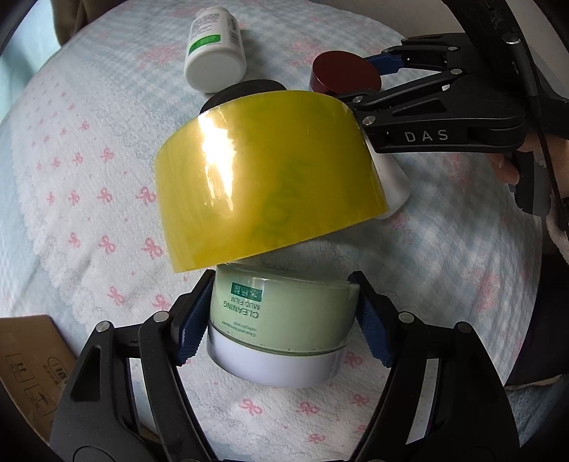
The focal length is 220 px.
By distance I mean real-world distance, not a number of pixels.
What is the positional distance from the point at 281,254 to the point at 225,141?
94mm

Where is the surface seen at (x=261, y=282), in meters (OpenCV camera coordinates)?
(-0.008, 0.023, 0.074)

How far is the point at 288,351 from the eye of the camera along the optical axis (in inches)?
2.63

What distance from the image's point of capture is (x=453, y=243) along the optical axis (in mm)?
143

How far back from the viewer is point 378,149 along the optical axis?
3.80 inches

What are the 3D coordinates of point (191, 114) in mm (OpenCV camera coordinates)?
(-73, -81, 147)

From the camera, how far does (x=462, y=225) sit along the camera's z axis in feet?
0.484

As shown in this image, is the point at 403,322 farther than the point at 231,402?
No

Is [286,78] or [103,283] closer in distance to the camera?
[103,283]

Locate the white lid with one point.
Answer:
(275, 366)

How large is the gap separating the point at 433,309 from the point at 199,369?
17.4 centimetres

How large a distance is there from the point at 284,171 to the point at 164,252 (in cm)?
11.2

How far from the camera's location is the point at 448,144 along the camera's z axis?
72 millimetres

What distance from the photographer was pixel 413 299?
13.2cm

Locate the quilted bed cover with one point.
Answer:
[89, 178]

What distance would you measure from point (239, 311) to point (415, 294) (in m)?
0.128

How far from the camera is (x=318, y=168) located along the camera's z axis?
0.054 metres

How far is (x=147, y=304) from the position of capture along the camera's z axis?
4.58 inches

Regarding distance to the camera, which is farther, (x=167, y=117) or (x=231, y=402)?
(x=167, y=117)
